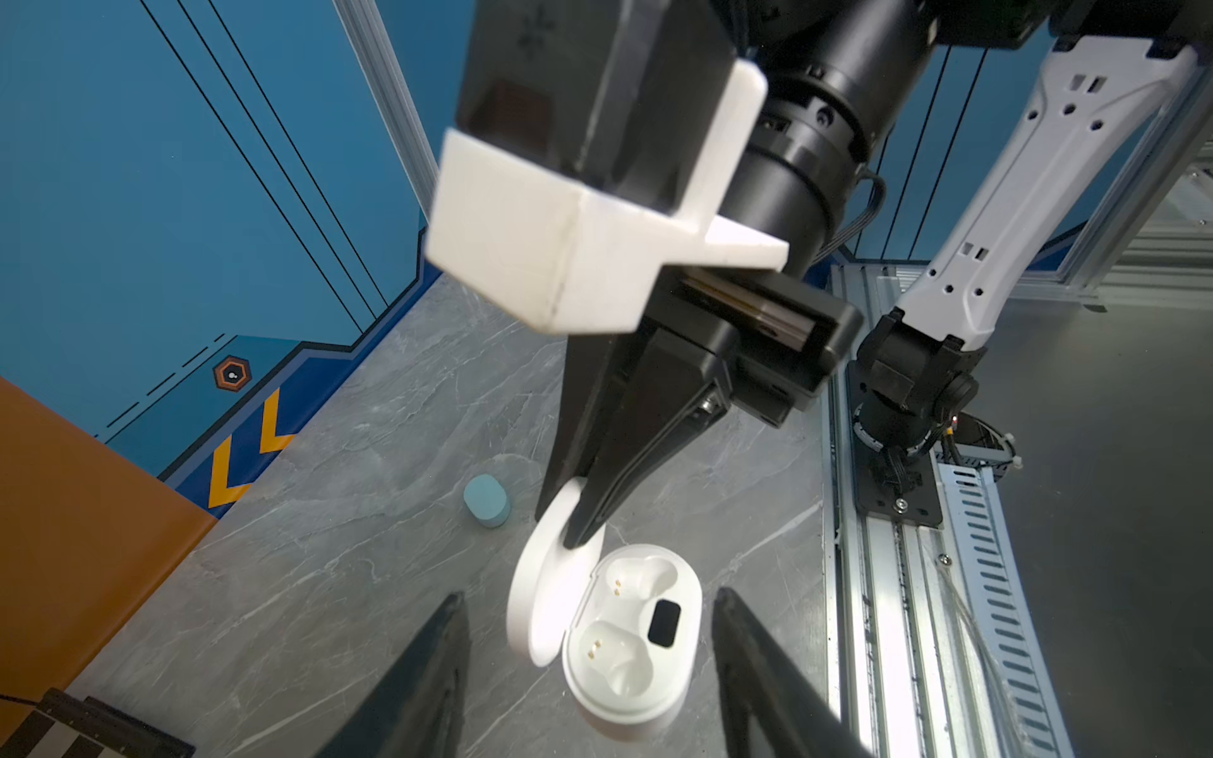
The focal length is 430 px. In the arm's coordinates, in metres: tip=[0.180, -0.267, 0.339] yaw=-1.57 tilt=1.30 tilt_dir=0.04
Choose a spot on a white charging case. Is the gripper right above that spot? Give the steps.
White charging case: pixel (633, 645)
Going straight down, the gripper lands at: (622, 682)
Error right in the image ≈ 0.003 m
Error up in the image ≈ 0.010 m
Image right, in the arm's axes = (cos(yaw), sin(yaw)) = (cos(-1.57), sin(-1.57)) = (0.001, -1.000)
Image up, in the arm's axes = (-sin(yaw), cos(yaw)) = (1.000, 0.001)
Move = error right × image right + error up × image up = 0.003 × (0.001, -1.000) + 0.010 × (1.000, 0.001) = (0.010, -0.003) m
Target = tip + move = (0.180, -0.267) + (0.010, -0.003) = (0.190, -0.270) m
Distance to move = √(0.010² + (-0.003)²) = 0.010 m
Lined up (within 0.02 m)? 0.010 < 0.02, so yes
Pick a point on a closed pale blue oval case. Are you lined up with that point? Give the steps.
Closed pale blue oval case: pixel (488, 500)
Going straight down, the gripper lands at: (622, 682)
Error right in the image ≈ -0.168 m
Error up in the image ≈ 0.224 m
Image right, in the arm's axes = (cos(yaw), sin(yaw)) = (cos(-1.57), sin(-1.57)) = (0.001, -1.000)
Image up, in the arm's axes = (-sin(yaw), cos(yaw)) = (1.000, 0.001)
Move = error right × image right + error up × image up = -0.168 × (0.001, -1.000) + 0.224 × (1.000, 0.001) = (0.224, 0.168) m
Target = tip + move = (0.180, -0.267) + (0.224, 0.168) = (0.404, -0.099) m
Distance to move = √(0.224² + 0.168²) = 0.280 m
Lined up (within 0.02 m)? 0.280 ≥ 0.02, so no
